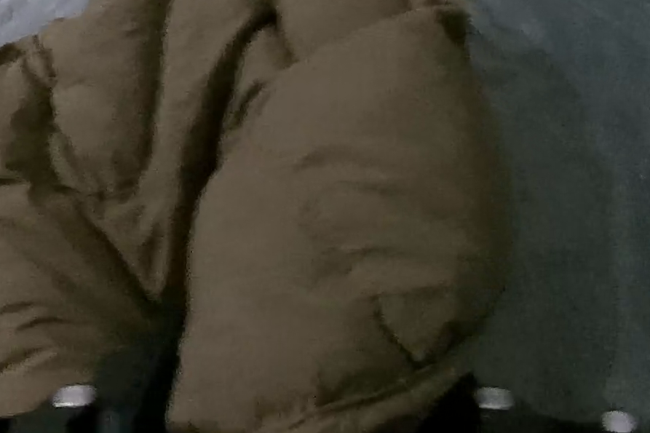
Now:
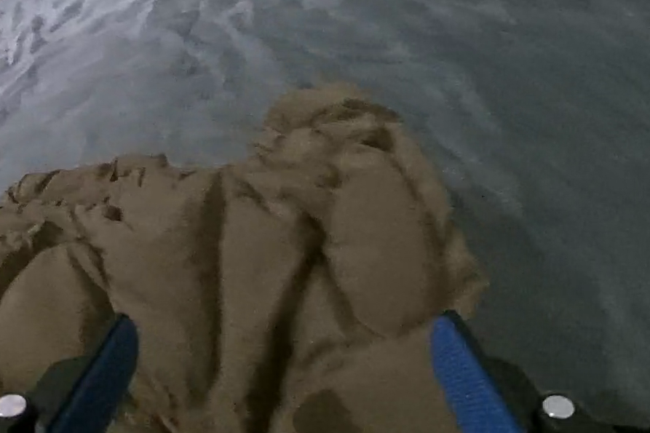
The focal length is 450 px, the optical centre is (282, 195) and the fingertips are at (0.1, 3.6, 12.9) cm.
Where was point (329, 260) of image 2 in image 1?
[277, 12]
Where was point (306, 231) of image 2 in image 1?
out of view
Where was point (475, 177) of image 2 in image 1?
[495, 12]
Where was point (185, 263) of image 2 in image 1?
[125, 35]
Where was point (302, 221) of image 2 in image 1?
out of view
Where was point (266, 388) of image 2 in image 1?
[200, 157]
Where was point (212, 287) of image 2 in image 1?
[151, 59]
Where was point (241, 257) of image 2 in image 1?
[185, 22]
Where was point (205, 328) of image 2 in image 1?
[140, 103]
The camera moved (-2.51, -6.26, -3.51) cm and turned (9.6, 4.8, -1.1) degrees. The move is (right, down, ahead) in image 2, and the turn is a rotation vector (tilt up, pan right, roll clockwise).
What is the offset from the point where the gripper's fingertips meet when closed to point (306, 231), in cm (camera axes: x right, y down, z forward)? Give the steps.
Match in image 1: out of view, so can't triangulate
Estimated depth ~ 18.8 cm
Right of the camera = (x - centre x) * depth / focal length = (306 - 282) * 18.8 / 450 = 1.0 cm
Down from the camera = (y - centre y) * depth / focal length = (231 - 195) * 18.8 / 450 = 1.5 cm
Offset = (right, down, depth) - fingertips = (1.0, 1.5, 18.8) - (0.1, 3.6, 12.9) = (0.9, -2.1, 5.9) cm
Would closing now pinch that exact spot? no
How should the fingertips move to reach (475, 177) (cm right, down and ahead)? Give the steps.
Match in image 1: (495, 12)
Lens distortion: too large to triangulate
Estimated depth ~ 33.6 cm
Right of the camera ~ 15.4 cm
Down from the camera ~ -1.4 cm
Offset = (right, down, depth) - fingertips = (15.4, -1.4, 33.6) - (0.1, 3.6, 12.9) = (15.3, -5.0, 20.7) cm
Would closing now pinch that exact spot? no
